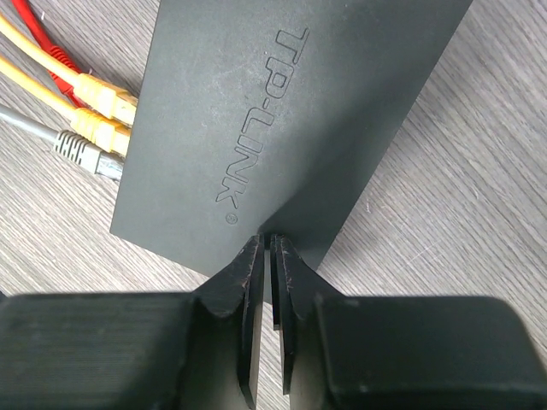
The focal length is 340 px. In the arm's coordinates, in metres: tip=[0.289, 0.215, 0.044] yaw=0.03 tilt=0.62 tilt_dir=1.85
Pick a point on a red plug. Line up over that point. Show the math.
Red plug: at (54, 50)
Spot straight below the gripper: (268, 244)
Gap right in the picture: about -0.115 m
Gap up in the picture: about 0.087 m
Picture right, in the arm's axes = (cos(yaw), sin(yaw)) = (cos(0.03), sin(0.03)) = (1.000, 0.030)
Picture up, in the arm's axes = (-sin(yaw), cos(yaw)) = (-0.030, 1.000)
Move = gap right * picture right + gap up * picture up = -0.115 * (1.000, 0.030) + 0.087 * (-0.030, 1.000) = (-0.118, 0.084) m
Goal = tip + move = (0.289, 0.215) + (-0.118, 0.084) = (0.171, 0.299) m
Length of the move = sqrt((-0.118)^2 + 0.084^2) = 0.145 m
Lined up already (within 0.02 m)? 0.145 >= 0.02, so no
